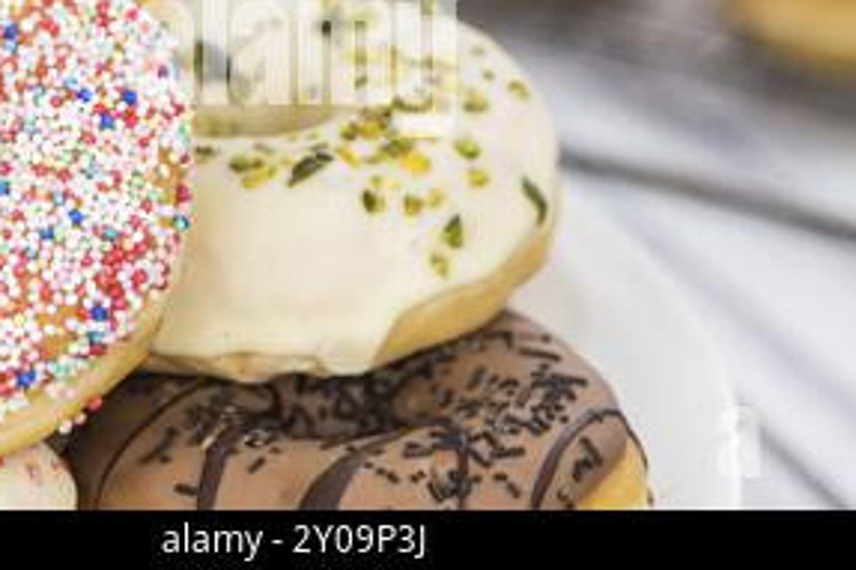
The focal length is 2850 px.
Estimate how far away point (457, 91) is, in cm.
41.9
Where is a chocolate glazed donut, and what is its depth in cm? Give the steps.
Position in the image: (371, 437)
Edges: (67, 455), (627, 425)
Apparent span = sqrt((627 - 67)^2 + (455 - 425)^2) = 561 px
Real span ≈ 7.6 cm
Distance = focal length * real span / apparent span = 2850 * 7.6 / 561 = 38.6 cm
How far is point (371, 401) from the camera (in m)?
0.409
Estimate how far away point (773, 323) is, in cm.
51.8
